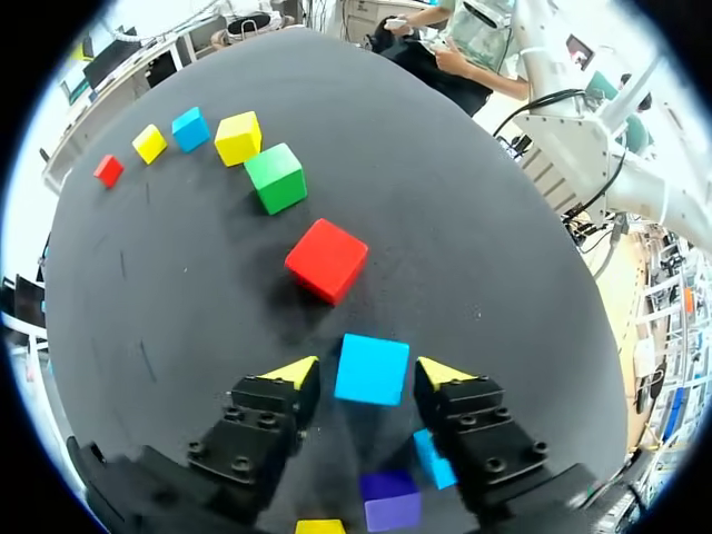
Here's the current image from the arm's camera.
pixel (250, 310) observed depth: 12.7 cm.
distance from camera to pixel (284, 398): 6.5 cm.
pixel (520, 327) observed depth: 14.2 cm.
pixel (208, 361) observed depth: 11.4 cm.
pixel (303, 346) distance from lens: 12.5 cm.
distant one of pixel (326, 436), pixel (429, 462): Pixel (326, 436).
